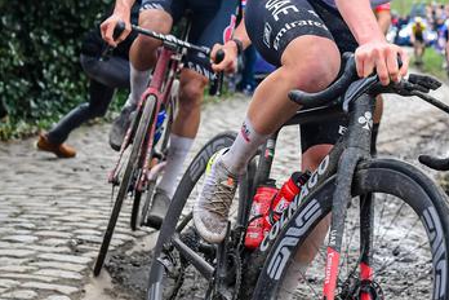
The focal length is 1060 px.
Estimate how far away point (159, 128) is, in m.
6.814
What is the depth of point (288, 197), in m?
4.033
